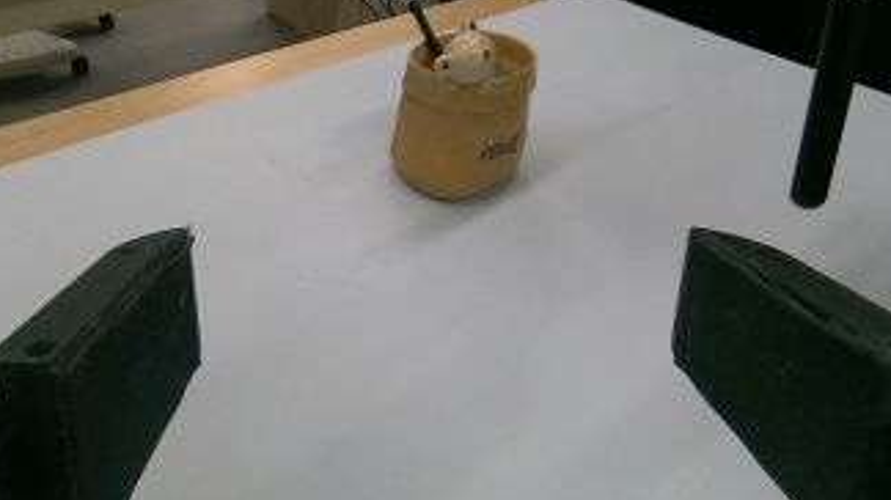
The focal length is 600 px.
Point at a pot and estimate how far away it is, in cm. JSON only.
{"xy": [463, 114], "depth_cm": 32.6}
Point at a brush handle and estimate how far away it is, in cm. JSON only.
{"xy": [826, 103], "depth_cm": 20.5}
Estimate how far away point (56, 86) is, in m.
1.746
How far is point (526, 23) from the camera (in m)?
0.582
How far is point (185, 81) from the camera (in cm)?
52.5
